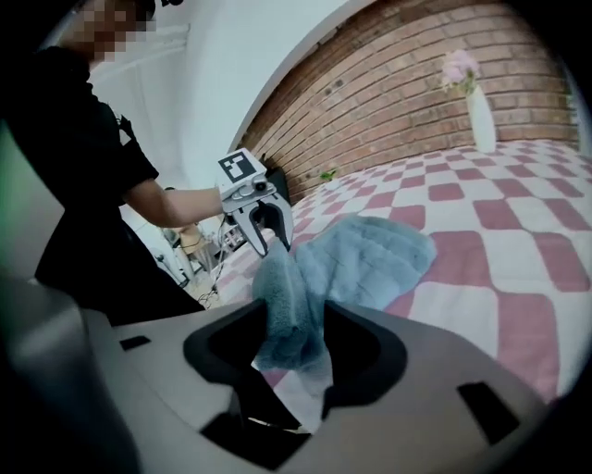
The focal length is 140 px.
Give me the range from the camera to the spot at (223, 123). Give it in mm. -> 934 mm
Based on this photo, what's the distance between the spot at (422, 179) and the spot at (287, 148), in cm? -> 87.5 cm
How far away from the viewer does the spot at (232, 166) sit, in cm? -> 21.4 cm
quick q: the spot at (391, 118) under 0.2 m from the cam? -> Nope
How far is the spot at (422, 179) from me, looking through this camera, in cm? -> 27.2 cm
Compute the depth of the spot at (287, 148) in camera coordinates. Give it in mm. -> 901 mm
